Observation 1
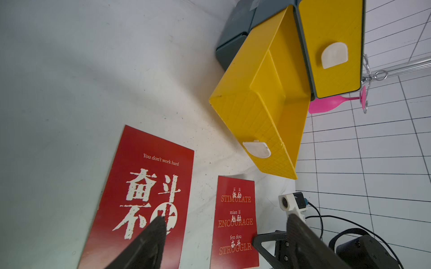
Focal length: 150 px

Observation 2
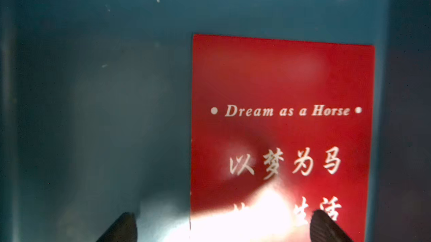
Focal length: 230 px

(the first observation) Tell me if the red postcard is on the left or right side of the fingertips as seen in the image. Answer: left
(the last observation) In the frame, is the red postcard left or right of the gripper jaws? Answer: right
